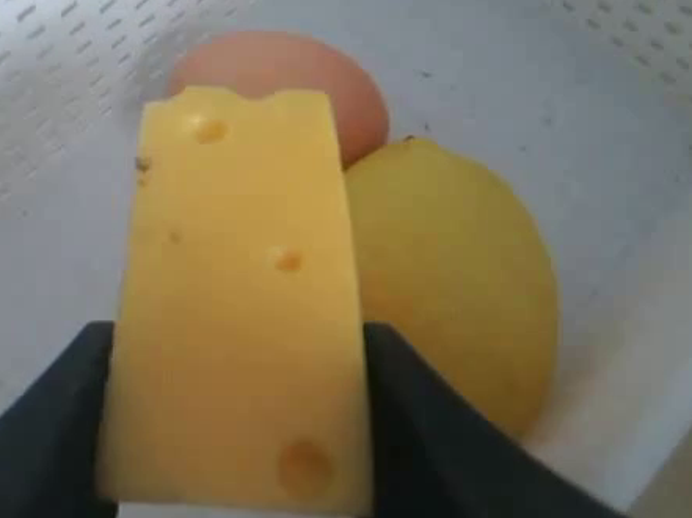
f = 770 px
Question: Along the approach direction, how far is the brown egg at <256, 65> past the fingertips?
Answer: Still 90 mm.

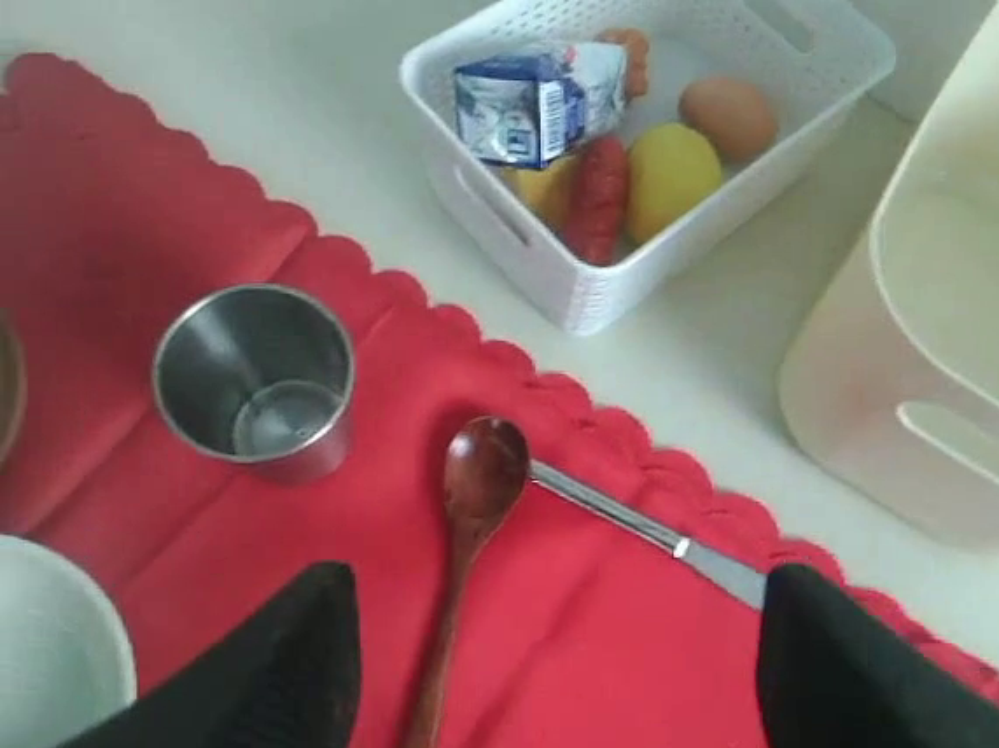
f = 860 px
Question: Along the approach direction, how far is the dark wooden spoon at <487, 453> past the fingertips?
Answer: Still 272 mm.

